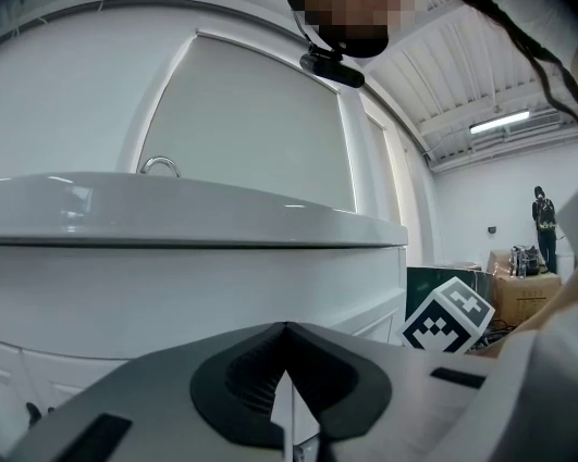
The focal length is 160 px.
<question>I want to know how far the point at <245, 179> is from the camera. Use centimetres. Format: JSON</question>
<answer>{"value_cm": 88}</answer>
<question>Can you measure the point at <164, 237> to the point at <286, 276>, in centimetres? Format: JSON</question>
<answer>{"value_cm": 12}</answer>
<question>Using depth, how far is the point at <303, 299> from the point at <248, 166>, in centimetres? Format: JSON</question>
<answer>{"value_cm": 89}</answer>
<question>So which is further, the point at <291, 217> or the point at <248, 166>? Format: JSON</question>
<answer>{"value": "point at <248, 166>"}</answer>
